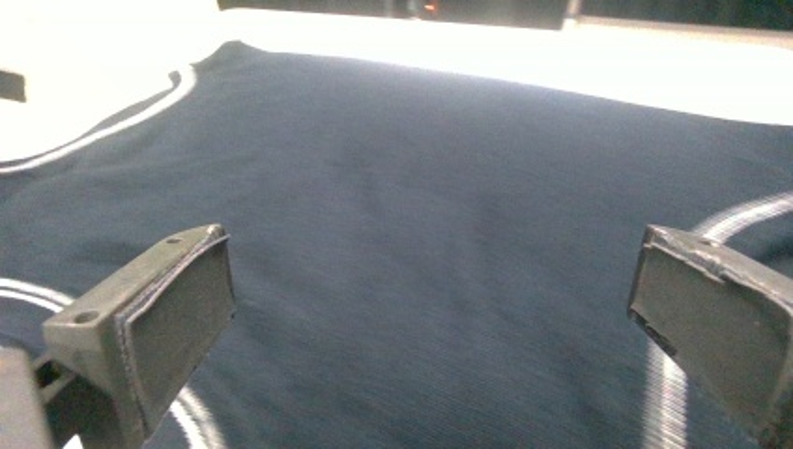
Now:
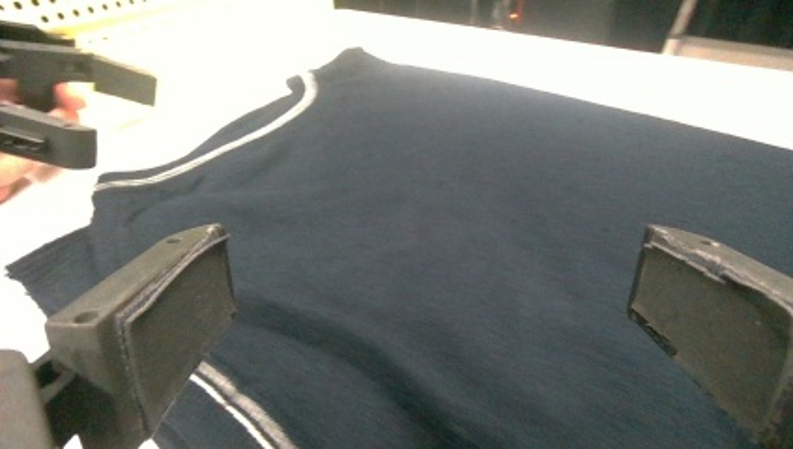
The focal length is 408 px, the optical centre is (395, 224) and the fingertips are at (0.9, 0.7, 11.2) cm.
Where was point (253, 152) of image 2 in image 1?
[130, 137]
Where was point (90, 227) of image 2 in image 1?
out of view
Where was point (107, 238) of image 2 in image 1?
out of view
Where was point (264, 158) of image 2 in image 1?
[144, 141]
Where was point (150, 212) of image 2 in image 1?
[24, 194]
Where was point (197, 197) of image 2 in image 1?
[74, 178]
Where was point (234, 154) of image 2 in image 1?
[109, 139]
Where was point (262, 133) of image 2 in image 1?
[138, 120]
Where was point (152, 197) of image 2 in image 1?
[24, 181]
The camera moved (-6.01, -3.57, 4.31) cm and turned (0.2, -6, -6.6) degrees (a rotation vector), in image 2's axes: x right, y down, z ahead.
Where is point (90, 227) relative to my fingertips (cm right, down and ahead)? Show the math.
Match in image 1: out of view, so can't triangulate
Estimated depth ≈ 21.7 cm
Right of the camera ≈ -16.4 cm
Down from the camera ≈ 0.2 cm
Offset = (right, down, depth) − fingertips = (-16.4, 0.2, 21.7) − (0.9, 0.7, 11.2) = (-17.3, -0.5, 10.5) cm
Between the fingers? no
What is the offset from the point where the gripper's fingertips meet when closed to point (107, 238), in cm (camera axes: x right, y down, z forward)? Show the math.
Match in image 1: out of view, so can't triangulate
Estimated depth ≈ 21.0 cm
Right of the camera ≈ -15.0 cm
Down from the camera ≈ 0.7 cm
Offset = (right, down, depth) − fingertips = (-15.0, 0.7, 21.0) − (0.9, 0.7, 11.2) = (-15.9, 0.0, 9.8) cm
Between the fingers? no
